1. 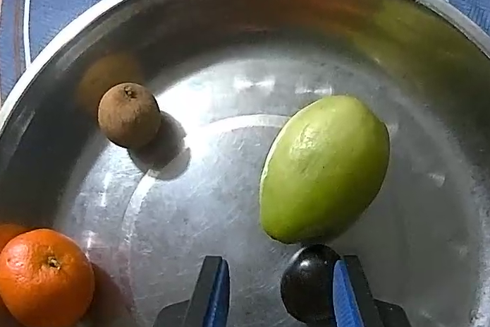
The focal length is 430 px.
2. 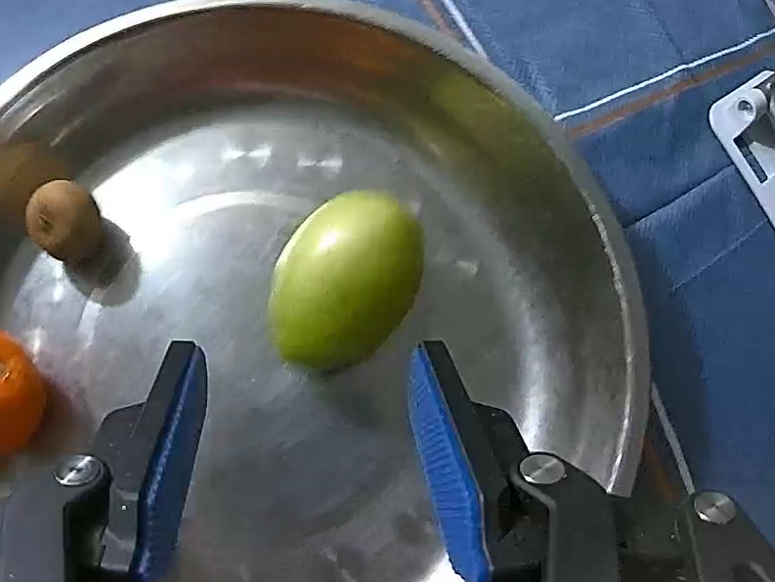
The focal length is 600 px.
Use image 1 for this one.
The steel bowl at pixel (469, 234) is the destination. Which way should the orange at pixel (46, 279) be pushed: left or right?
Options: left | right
right
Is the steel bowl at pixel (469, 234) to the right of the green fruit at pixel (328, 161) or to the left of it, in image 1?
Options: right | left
right
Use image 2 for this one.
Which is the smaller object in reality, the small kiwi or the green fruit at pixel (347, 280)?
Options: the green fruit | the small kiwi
the small kiwi
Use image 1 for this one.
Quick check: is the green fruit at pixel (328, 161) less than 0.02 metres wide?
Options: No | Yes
No
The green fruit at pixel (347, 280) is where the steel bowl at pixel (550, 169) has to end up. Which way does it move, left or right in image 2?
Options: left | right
left
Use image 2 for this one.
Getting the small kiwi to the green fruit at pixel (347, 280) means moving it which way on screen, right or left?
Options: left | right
right
